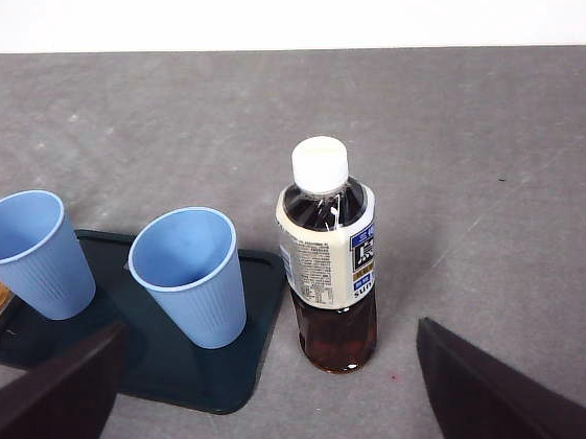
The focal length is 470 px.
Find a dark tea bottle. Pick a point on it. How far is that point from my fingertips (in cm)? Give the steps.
Where the fingertips would meet: at (275, 335), depth ≈ 12.3 cm
Dark tea bottle: at (331, 272), depth ≈ 28.6 cm
Ahead = object depth − fingertip depth = 28.6 − 12.3 = 16.3 cm
Right of the fingertips ≈ 3.6 cm
Down from the fingertips ≈ 0.1 cm
Total distance = √(ahead² + right² + down²) = √(16.3² + 3.6² + 0.1²) = 16.7 cm
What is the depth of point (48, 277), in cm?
40.3
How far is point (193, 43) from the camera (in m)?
0.779
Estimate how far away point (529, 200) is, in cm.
47.8
